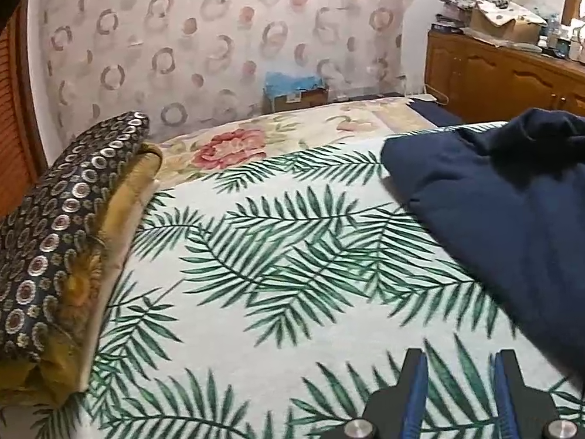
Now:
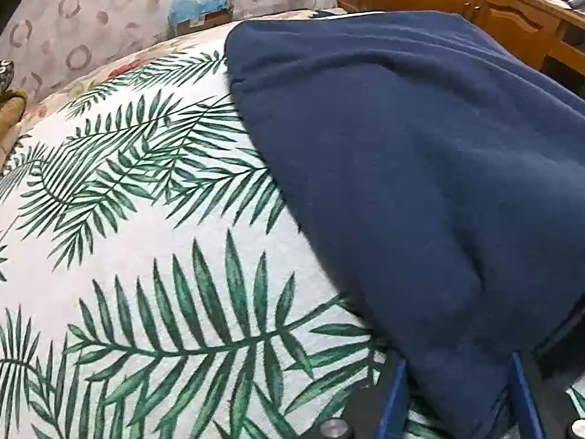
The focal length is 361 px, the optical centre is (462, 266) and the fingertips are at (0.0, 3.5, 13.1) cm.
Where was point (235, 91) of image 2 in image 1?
[418, 203]
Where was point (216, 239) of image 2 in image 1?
[445, 340]
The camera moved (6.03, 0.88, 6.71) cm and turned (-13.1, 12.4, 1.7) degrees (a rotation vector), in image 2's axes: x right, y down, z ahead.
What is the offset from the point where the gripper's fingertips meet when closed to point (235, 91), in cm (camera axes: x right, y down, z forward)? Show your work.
Match in image 1: (418, 203)
Lens distortion: too large to triangulate
Depth ≈ 19.8 cm
Right of the camera ≈ -16.2 cm
Down from the camera ≈ -12.5 cm
Offset = (right, down, depth) − fingertips = (-16.2, -12.5, 19.8) − (0.0, 3.5, 13.1) = (-16.2, -16.0, 6.7) cm
Between the fingers? no
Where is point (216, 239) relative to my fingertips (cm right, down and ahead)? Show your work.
Match in image 1: (445, 340)
Lens distortion: too large to triangulate
Depth ≈ 14.0 cm
Right of the camera ≈ -11.6 cm
Down from the camera ≈ -1.3 cm
Offset = (right, down, depth) − fingertips = (-11.6, -1.3, 14.0) − (0.0, 3.5, 13.1) = (-11.6, -4.8, 0.9) cm
Between the fingers? no
